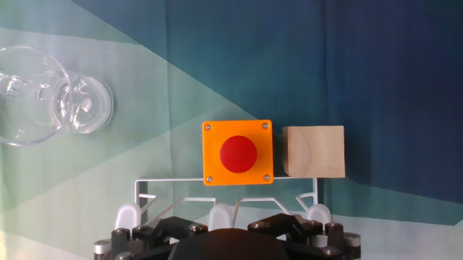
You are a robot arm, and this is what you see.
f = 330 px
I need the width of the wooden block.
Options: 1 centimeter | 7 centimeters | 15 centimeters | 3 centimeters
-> 7 centimeters
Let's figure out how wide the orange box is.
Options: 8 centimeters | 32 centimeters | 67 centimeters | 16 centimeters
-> 8 centimeters
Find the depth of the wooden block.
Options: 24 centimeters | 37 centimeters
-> 37 centimeters
